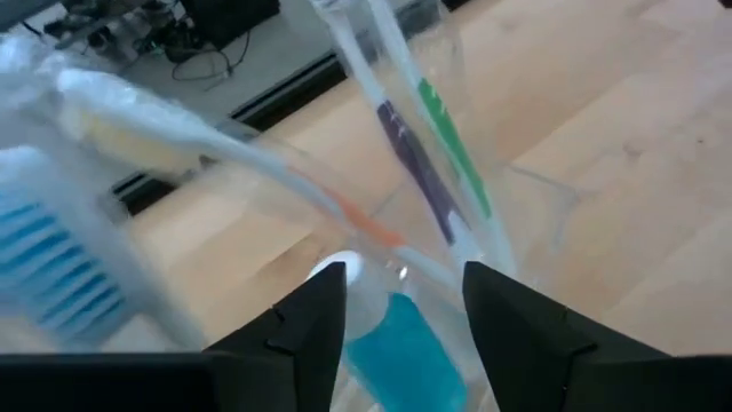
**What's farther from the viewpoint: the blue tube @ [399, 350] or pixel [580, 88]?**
pixel [580, 88]

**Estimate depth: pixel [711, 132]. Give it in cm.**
21 cm

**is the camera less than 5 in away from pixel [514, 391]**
yes

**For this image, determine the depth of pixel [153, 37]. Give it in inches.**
89 in

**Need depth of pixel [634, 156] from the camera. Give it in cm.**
22 cm

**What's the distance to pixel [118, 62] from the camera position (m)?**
2.29 m

